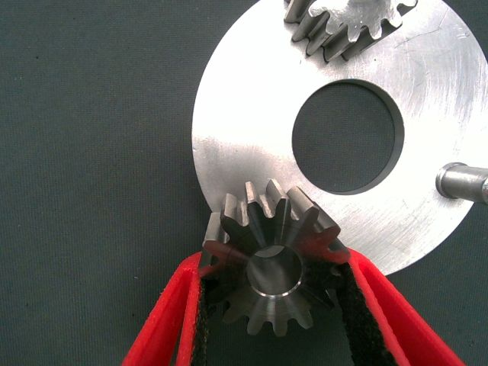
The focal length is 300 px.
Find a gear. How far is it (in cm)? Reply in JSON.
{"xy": [293, 248], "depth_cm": 8.0}
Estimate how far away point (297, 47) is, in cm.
12.3
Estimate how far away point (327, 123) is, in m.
0.13
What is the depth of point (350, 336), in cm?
7.9
